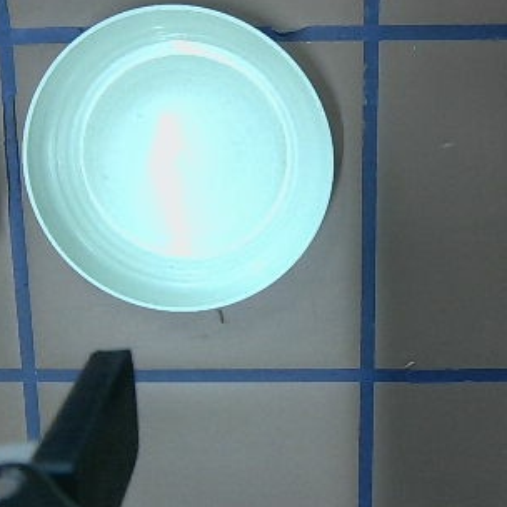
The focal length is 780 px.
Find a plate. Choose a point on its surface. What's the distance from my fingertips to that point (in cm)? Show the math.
Where the fingertips would meet: at (368, 363), depth ≈ 15.9 cm
Plate: at (177, 150), depth ≈ 51.2 cm
Forward = object depth - fingertip depth = 51.2 - 15.9 = 35.3 cm
Right of the fingertips ≈ -9.9 cm
Down from the fingertips ≈ -5.4 cm
Distance = √(forward² + right² + down²) = √(35.3² + (-9.9)² + (-5.4)²) = 37.1 cm
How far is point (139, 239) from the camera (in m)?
0.52
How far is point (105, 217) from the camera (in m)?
0.52
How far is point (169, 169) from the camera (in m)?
0.51
